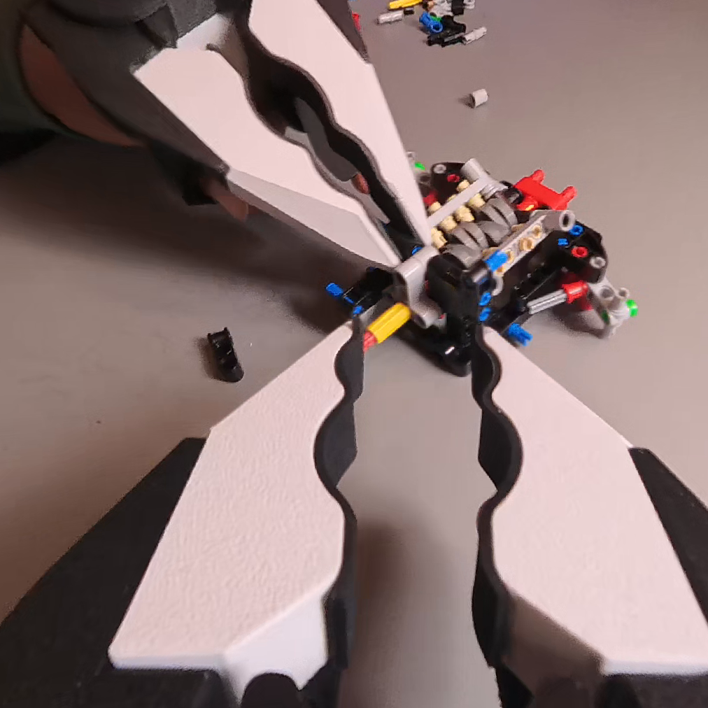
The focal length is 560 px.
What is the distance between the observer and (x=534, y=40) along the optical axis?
339 millimetres

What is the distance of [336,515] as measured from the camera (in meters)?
0.080

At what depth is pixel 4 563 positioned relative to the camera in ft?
0.635

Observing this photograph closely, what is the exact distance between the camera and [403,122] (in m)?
0.308

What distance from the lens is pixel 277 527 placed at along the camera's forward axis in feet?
0.259

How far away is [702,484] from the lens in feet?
0.556

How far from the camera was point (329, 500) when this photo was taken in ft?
0.271

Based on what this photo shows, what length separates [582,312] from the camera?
21.7cm
